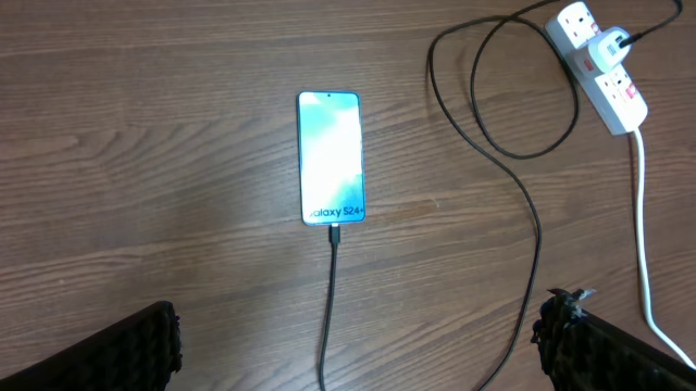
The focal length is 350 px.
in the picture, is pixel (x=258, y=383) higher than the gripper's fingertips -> No.
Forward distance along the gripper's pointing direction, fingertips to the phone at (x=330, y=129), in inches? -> 13.5 inches.
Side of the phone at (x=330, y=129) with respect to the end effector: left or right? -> Left.
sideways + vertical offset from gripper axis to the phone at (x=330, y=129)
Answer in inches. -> Left 0.9 inches / down 1.7 inches.
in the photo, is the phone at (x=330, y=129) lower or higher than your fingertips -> Higher.
